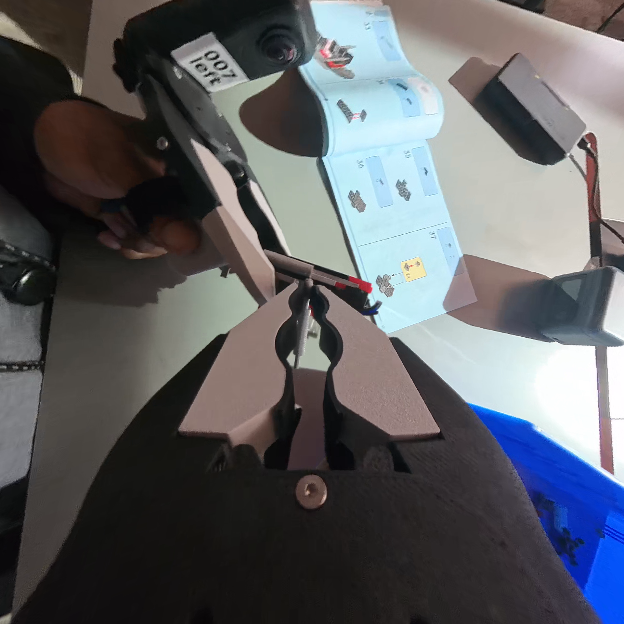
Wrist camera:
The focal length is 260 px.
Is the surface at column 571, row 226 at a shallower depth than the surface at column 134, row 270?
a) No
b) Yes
a)
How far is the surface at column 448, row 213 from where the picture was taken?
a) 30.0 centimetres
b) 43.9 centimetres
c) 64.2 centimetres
a)
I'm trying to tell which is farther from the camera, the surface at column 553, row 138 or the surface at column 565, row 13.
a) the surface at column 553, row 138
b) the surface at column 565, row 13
b)
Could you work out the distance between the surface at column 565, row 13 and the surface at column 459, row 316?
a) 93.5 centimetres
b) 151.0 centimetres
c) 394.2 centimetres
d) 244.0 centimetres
d)
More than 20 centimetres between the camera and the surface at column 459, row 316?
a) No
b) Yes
b)
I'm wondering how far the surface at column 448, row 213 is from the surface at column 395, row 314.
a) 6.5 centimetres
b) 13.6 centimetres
b)
